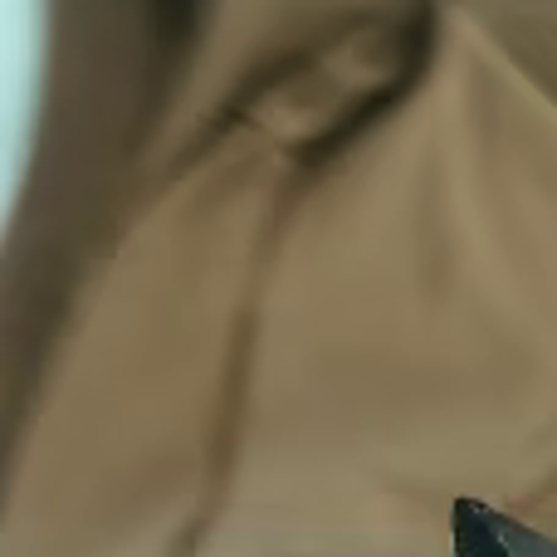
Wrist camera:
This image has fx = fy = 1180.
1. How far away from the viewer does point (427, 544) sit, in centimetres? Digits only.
36.4
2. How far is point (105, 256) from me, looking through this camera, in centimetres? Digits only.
30.3
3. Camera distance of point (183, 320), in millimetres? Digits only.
314
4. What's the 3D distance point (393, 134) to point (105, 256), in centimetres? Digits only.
8.9
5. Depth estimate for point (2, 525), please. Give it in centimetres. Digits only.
30.2
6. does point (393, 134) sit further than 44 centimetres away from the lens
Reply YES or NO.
NO
